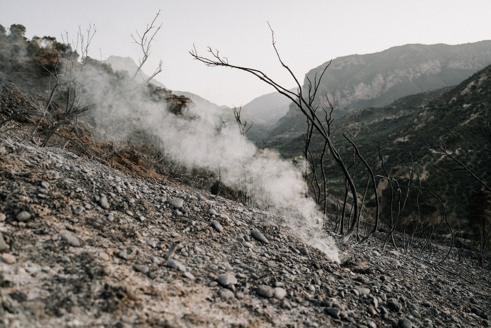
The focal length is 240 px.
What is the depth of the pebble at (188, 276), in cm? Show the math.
Edges: (182, 272), (195, 278)
Physical size ≈ 12.4 cm
Size in pixels = √((195 − 182)² + (278 − 272)²) = 14 px
Distance from the camera = focal length × physical size / size in pixels = 240 × 12.4 / 14 = 212.6 cm
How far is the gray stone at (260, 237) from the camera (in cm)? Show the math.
Edges: (251, 229), (267, 243)
Physical size ≈ 29.6 cm
Size in pixels = √((267 − 251)² + (243 − 229)²) = 21 px
Distance from the camera = focal length × physical size / size in pixels = 240 × 29.6 / 21 = 338.3 cm
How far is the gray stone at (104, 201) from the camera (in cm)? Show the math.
Edges: (100, 194), (106, 209)
Physical size ≈ 18.9 cm
Size in pixels = √((106 − 100)² + (209 − 194)²) = 16 px
Distance from the camera = focal length × physical size / size in pixels = 240 × 18.9 / 16 = 283.5 cm
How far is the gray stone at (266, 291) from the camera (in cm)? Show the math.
Edges: (256, 291), (274, 291)
Physical size ≈ 15.9 cm
Size in pixels = 274 − 256 = 18 px
Distance from the camera = focal length × physical size / size in pixels = 240 × 15.9 / 18 = 212.0 cm
